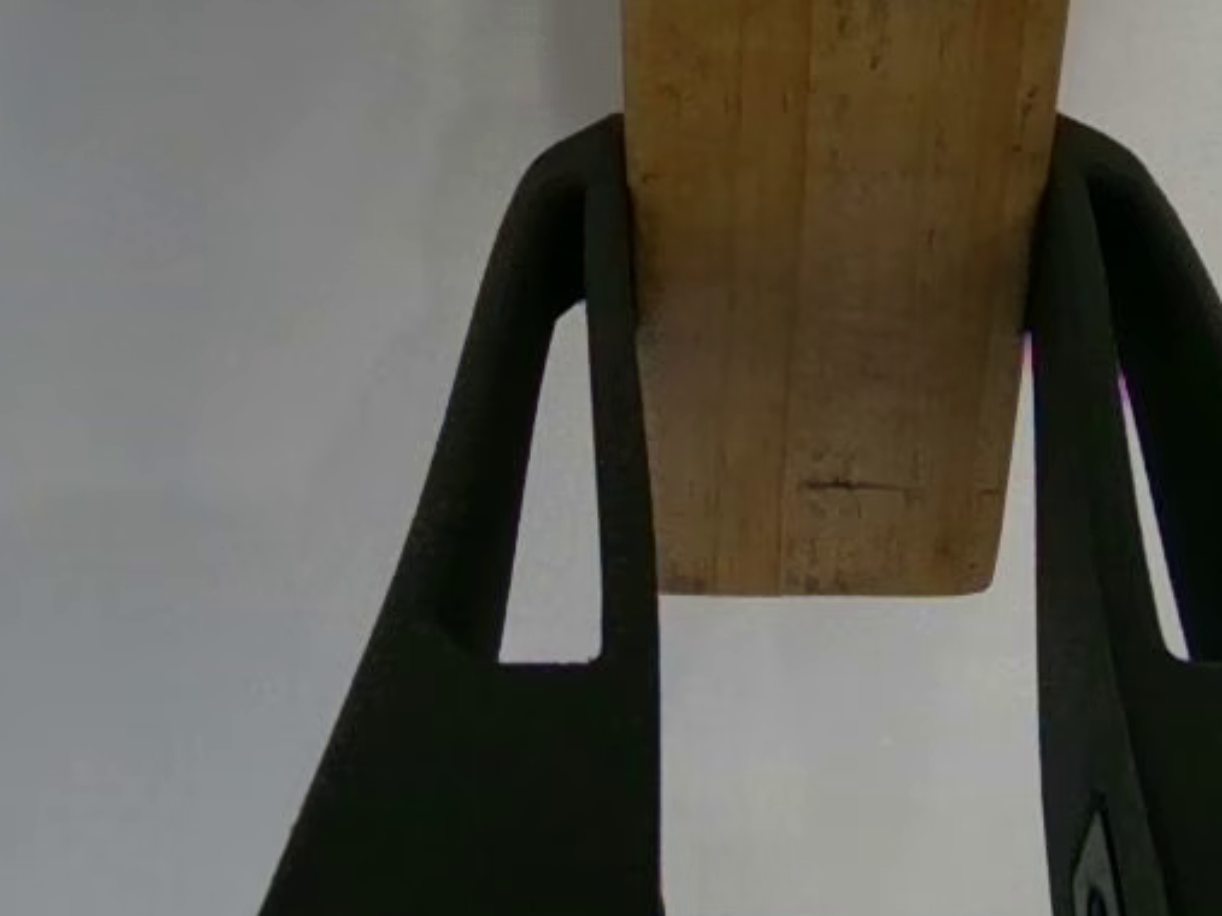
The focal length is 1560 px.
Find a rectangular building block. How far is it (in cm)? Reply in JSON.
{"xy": [832, 230], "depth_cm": 13.9}
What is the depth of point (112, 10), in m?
0.178
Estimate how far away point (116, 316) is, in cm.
19.1
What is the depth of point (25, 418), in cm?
19.4
